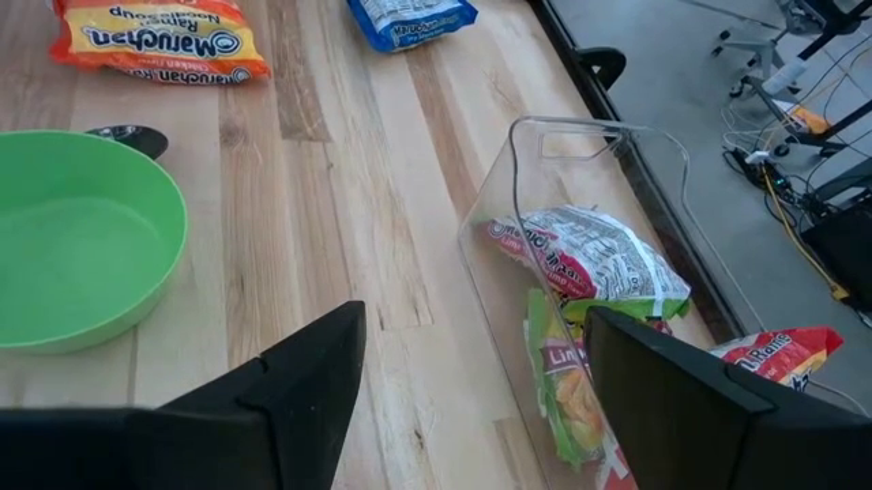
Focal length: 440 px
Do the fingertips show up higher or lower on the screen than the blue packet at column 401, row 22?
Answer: lower
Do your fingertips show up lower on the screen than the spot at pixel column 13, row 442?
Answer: no
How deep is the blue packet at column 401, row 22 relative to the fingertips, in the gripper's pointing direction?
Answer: 37.7 cm
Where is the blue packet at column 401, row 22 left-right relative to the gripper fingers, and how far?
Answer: 4.5 cm left
